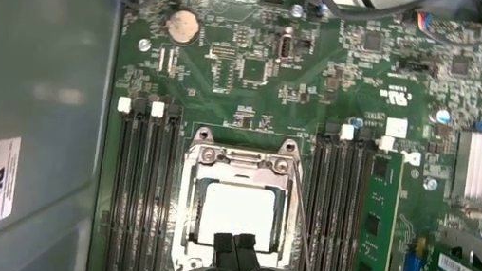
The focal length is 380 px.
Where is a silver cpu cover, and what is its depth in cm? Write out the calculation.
Position in the image: (237, 190)
Endpoints: (178, 199), (296, 216)
Apparent size = sqrt((296 - 178)^2 + (216 - 199)^2) = 119 px
Physical size: about 7.6 cm
Depth = focal length * physical size / apparent size = 380 * 7.6 / 119 = 24.3 cm
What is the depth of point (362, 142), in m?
0.228
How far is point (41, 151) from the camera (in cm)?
16.1
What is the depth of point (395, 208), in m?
0.207
